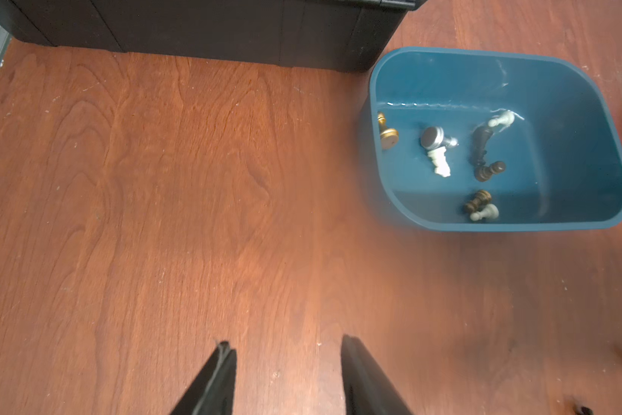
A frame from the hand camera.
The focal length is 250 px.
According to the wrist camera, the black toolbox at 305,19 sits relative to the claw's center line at 12 cm up.
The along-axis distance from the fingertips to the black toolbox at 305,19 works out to 21 cm.
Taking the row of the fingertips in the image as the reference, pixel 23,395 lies below it.
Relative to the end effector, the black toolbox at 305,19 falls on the right.
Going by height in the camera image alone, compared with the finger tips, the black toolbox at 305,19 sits higher.
